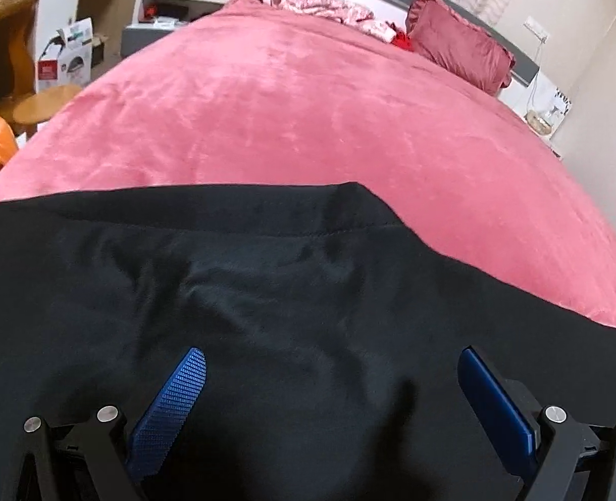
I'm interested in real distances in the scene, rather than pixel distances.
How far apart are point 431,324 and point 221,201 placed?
15.4cm

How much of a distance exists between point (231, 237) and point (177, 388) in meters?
0.101

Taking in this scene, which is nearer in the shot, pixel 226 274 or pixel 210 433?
pixel 210 433

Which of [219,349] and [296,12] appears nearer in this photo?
[219,349]

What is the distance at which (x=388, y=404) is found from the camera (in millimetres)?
145

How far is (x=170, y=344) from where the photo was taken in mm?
130

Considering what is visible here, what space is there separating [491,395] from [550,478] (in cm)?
4.4

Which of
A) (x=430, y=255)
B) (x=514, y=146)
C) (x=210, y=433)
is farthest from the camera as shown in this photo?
(x=514, y=146)

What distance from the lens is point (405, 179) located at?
0.293 meters

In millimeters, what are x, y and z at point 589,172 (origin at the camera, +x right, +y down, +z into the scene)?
(1887, -565, 1410)

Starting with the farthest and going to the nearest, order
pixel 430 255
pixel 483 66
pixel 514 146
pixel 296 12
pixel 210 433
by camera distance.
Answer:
pixel 483 66
pixel 296 12
pixel 514 146
pixel 430 255
pixel 210 433

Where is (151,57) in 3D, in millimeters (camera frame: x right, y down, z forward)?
(-229, -274, 341)

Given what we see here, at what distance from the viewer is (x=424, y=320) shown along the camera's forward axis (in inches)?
7.30

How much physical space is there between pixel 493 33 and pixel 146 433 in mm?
2181

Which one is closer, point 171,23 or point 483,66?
point 171,23

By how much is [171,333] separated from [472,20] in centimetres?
205.1

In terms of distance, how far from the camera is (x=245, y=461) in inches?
4.21

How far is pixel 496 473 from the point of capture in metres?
0.121

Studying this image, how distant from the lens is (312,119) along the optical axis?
310 mm

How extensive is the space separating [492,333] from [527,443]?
16.6 cm

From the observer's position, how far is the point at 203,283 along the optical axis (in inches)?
6.04

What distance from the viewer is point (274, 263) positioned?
175 mm

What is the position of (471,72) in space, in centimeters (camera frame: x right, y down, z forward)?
(89.2, -102.1, 136.8)
